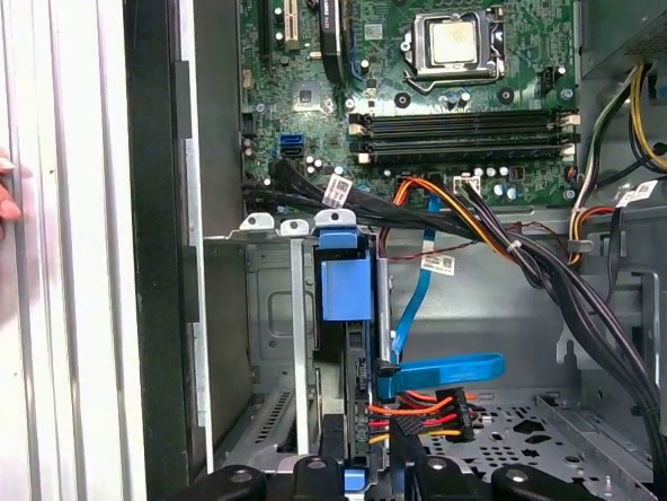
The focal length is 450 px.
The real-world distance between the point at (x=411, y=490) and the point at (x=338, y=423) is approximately 4.5 cm.
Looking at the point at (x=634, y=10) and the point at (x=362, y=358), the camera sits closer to the point at (x=362, y=358).
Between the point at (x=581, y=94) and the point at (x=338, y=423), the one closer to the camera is the point at (x=338, y=423).
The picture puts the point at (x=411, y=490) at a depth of 11.1 cm.
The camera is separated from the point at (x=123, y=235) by 36.6 cm.
